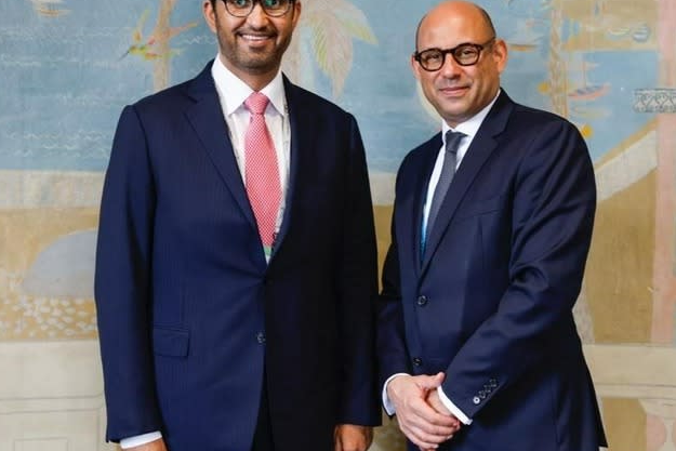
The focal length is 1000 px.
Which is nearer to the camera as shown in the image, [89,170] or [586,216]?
[586,216]

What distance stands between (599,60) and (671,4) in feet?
0.83

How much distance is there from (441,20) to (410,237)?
1.60 feet

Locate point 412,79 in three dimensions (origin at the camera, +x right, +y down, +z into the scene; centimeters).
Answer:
(22, -43, 290)

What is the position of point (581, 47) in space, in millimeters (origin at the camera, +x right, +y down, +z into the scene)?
(699, -513, 2858)

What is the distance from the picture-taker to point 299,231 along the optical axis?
2.16 metres

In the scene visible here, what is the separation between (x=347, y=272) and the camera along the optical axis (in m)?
2.30

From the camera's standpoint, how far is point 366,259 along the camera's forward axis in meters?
2.33

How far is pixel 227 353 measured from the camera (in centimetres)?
210

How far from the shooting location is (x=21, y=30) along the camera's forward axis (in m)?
2.79

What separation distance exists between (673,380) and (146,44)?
179 centimetres

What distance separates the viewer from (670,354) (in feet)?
9.47

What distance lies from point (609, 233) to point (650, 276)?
170mm

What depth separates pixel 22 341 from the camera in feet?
9.29

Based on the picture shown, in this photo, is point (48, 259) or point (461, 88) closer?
point (461, 88)

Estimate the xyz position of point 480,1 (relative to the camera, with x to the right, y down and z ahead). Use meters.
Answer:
(0.41, -0.65, 2.87)

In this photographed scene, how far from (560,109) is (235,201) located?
119 centimetres

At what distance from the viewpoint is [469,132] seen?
7.33 feet

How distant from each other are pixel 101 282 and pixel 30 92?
2.99ft

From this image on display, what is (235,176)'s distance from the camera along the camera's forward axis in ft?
6.90

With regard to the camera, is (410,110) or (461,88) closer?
(461,88)
